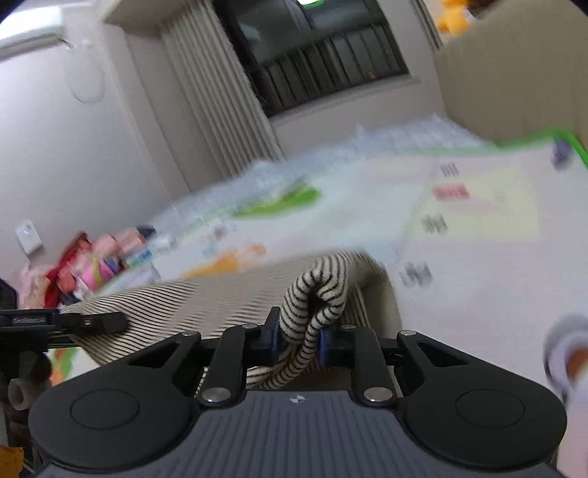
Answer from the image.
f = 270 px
Q: camera distance: the point at (228, 73) less than the point at (359, 451)?
A: no
Q: Work out how far the point at (418, 225) is from the camera's viewpoint.
A: approximately 0.33m
Q: How far away does the point at (228, 167) sit from the point where this was shot?
A: approximately 2.37m
Q: please estimate depth for the point at (118, 189)
A: approximately 1.54m
